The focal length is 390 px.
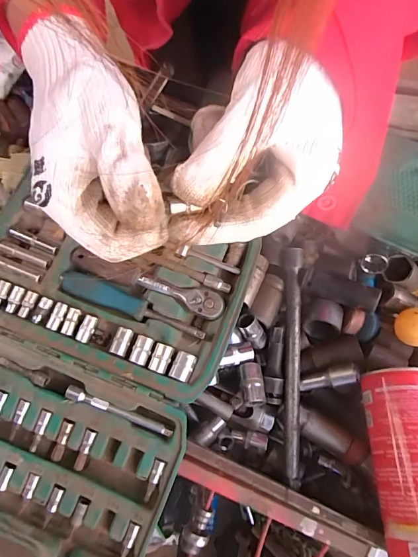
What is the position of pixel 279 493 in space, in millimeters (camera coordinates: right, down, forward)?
(63, 193, 351)

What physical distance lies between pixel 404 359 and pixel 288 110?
30.8 cm

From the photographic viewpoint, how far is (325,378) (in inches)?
15.52

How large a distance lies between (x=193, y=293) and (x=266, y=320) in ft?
0.31

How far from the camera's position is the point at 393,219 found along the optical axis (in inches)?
15.56

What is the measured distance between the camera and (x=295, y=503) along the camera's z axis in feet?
1.15

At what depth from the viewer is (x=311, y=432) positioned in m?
0.40

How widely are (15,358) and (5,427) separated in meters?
0.06

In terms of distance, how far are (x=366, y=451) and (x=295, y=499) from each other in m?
0.10

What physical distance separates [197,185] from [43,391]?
251mm

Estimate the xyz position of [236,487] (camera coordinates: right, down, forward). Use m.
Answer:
(0.026, 0.197, 0.368)

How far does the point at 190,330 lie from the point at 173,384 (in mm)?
52

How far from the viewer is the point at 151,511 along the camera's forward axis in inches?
13.07

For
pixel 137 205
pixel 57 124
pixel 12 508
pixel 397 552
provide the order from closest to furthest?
pixel 137 205
pixel 57 124
pixel 397 552
pixel 12 508

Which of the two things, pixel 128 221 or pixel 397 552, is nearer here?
pixel 128 221

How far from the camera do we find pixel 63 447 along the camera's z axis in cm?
34.7

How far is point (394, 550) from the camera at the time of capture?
309 mm

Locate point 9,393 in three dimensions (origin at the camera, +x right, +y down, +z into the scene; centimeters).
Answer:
(-17.8, 10.2, 35.0)

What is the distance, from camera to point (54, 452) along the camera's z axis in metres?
0.34

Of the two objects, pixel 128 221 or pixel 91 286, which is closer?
pixel 128 221

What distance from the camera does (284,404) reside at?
399 millimetres

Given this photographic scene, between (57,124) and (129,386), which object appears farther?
(129,386)

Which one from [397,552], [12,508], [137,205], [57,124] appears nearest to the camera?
[137,205]
